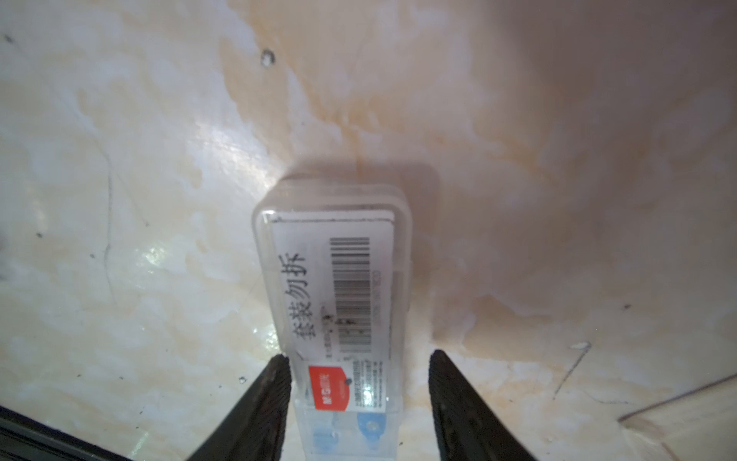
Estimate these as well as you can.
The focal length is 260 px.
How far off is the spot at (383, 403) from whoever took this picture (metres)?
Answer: 0.096 metres or so.
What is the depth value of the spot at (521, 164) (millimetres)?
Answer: The spot at (521, 164) sits about 73 millimetres away.
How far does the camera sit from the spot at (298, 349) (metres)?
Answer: Roughly 0.084 metres.
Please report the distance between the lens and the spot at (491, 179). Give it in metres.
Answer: Roughly 0.075 metres.
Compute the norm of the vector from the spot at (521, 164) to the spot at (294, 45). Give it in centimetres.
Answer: It's about 6.7 centimetres.
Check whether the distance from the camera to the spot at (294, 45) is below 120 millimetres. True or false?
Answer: true
